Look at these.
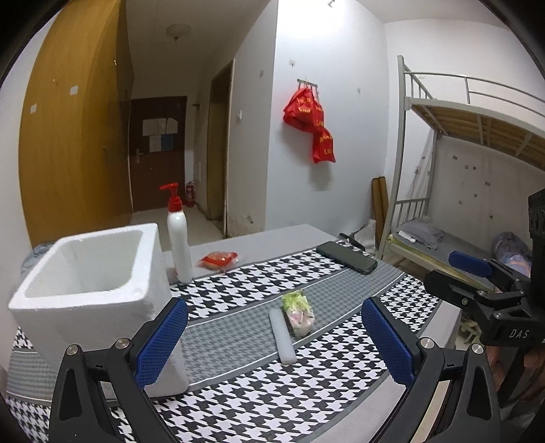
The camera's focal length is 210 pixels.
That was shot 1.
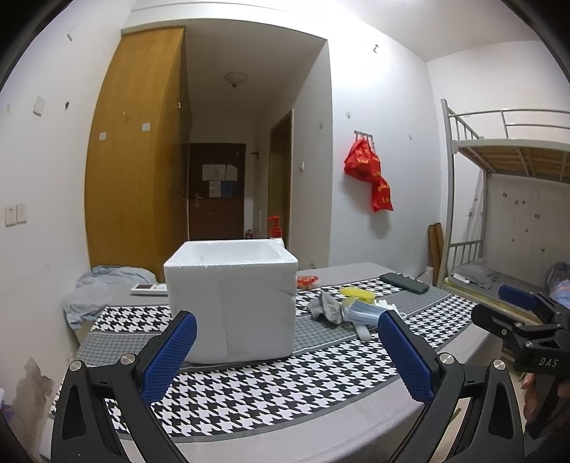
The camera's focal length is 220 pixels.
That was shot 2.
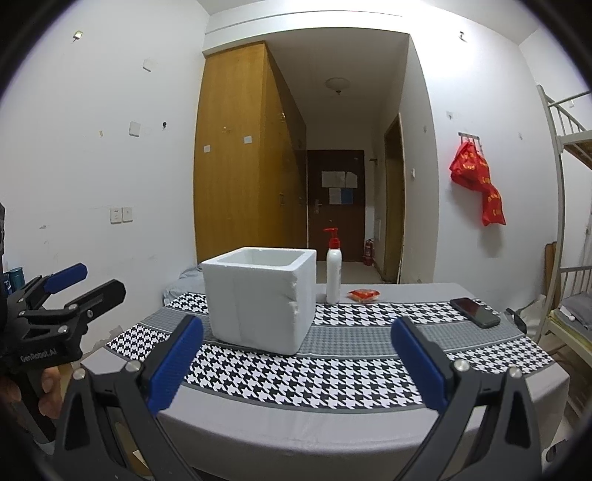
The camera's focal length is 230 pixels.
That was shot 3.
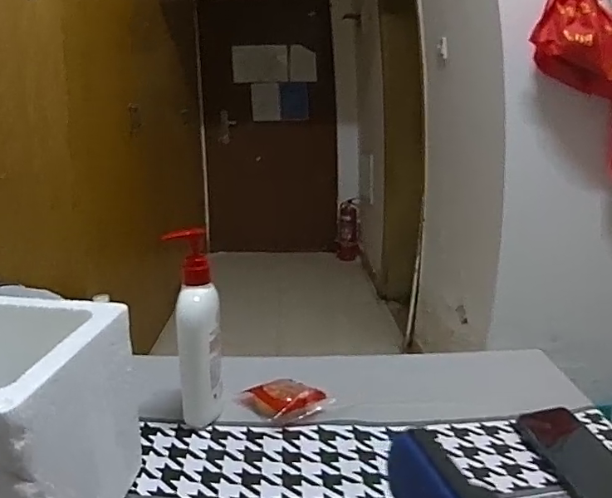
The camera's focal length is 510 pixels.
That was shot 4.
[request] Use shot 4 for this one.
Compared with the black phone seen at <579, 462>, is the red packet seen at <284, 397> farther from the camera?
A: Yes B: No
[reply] A
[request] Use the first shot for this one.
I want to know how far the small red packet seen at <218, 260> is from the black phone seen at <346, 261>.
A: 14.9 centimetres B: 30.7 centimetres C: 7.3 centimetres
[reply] B
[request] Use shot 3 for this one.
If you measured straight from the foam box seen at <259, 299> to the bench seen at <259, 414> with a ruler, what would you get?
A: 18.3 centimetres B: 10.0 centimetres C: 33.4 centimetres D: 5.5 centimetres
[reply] A
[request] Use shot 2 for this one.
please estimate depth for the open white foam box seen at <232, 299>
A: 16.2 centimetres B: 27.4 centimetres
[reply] B
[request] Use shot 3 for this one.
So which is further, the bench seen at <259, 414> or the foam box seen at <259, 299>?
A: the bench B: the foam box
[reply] B
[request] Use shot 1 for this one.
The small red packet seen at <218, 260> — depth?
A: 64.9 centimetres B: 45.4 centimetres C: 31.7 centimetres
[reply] B
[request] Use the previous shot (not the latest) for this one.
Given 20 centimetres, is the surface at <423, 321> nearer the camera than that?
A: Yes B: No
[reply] B
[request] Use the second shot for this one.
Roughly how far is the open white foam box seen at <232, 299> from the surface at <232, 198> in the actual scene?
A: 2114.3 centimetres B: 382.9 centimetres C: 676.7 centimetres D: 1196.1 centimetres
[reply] B
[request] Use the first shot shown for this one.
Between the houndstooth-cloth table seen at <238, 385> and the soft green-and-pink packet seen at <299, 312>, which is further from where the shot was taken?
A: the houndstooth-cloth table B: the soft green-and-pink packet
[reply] B
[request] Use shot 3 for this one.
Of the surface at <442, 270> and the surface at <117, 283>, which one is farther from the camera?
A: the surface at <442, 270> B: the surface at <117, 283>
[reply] A
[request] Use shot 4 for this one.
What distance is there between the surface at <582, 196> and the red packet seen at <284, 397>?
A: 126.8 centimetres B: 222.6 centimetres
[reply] A
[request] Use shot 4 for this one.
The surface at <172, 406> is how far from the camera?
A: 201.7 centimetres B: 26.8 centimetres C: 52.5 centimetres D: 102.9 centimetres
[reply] C
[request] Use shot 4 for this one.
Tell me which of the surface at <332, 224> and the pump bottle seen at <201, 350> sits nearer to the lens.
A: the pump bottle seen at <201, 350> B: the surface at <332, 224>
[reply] A
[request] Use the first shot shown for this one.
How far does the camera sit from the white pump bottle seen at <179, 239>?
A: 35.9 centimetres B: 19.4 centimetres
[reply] A
